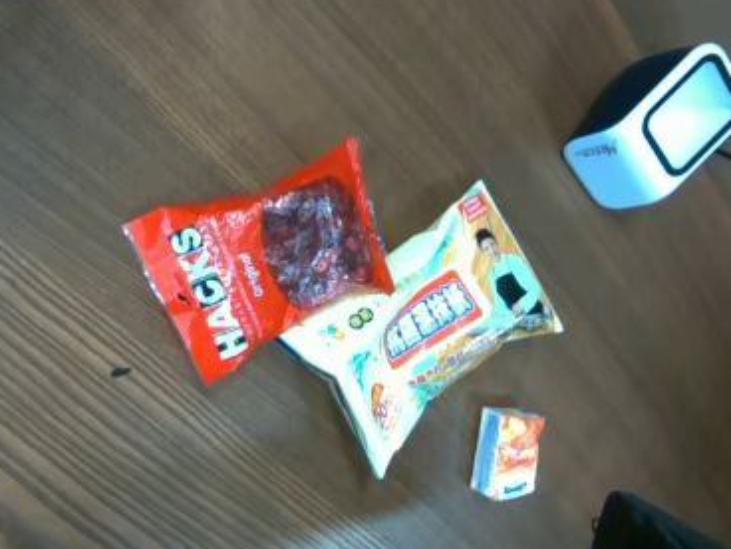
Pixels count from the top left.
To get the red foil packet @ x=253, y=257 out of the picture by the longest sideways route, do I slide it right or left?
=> right
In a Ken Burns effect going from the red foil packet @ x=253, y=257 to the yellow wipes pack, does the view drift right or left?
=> right
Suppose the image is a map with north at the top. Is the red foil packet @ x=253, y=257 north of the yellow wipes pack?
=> yes
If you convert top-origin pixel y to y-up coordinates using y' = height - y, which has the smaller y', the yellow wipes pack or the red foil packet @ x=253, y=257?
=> the yellow wipes pack
